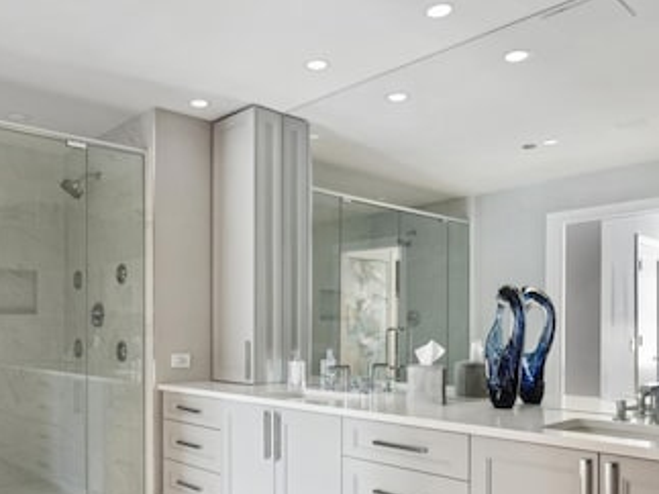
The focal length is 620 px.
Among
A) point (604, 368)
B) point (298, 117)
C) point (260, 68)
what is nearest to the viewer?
point (604, 368)

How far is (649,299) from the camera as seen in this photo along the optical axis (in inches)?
83.6

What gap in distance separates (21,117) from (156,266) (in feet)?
4.00

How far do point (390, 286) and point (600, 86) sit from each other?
1148mm

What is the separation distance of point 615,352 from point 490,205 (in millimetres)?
717

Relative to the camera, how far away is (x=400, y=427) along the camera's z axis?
2.16 metres

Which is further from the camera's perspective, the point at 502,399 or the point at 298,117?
the point at 298,117

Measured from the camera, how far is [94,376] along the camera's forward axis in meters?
3.29

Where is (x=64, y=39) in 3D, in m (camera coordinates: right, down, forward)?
(-1.13, -0.87, 2.60)

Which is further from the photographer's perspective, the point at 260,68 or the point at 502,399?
the point at 260,68

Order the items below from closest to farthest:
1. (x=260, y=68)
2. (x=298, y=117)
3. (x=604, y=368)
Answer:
(x=604, y=368)
(x=260, y=68)
(x=298, y=117)

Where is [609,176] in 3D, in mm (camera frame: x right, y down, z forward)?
(944, -226, 2305)

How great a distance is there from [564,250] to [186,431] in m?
1.96

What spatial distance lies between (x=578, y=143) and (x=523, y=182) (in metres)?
0.22

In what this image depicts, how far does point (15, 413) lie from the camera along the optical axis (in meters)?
3.08

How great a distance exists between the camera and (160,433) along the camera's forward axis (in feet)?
10.6

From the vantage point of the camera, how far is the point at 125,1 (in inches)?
91.8

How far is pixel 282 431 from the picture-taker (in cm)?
257

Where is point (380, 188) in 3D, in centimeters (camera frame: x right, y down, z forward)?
(23, -27, 312)

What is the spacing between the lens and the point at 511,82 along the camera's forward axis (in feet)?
8.93

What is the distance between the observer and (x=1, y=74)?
9.53 feet

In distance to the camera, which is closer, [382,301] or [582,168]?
[582,168]

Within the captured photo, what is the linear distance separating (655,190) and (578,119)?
16.9 inches
